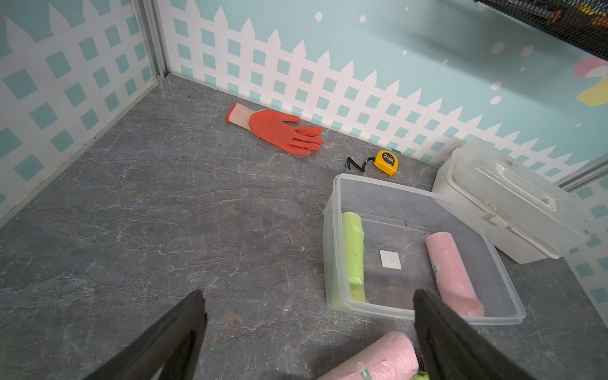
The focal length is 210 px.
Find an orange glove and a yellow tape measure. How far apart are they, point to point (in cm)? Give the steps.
Orange glove: at (296, 139), depth: about 50.4 cm
Yellow tape measure: at (385, 160), depth: about 53.4 cm
Gap in the image plane: about 22.5 cm
Depth gap = 53.4 - 50.4 = 3.0 cm
Straight-line distance = sqrt(gap in the image plane^2 + depth gap^2) = sqrt(22.5^2 + 3.0^2) = 22.7 cm
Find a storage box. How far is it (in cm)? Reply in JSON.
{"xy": [404, 212], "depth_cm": 44.6}
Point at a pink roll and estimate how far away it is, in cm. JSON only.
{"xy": [454, 285], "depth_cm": 36.7}
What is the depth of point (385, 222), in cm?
45.2
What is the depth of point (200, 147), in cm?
42.5
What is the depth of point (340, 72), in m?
0.515
